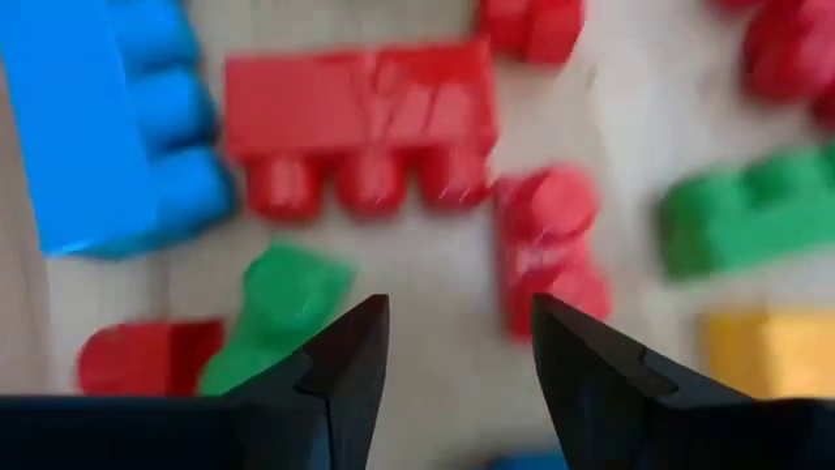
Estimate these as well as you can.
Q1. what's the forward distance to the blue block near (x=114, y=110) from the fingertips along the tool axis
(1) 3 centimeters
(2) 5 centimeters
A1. 2

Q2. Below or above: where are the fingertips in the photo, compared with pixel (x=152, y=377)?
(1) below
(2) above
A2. 2

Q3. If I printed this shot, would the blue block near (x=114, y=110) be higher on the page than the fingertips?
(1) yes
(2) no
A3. 1

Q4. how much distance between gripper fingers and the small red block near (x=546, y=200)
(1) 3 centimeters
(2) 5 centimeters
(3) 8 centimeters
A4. 2

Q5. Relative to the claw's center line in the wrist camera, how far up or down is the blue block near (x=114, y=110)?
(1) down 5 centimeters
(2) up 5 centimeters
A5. 2

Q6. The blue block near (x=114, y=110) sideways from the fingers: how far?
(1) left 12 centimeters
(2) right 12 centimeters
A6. 1

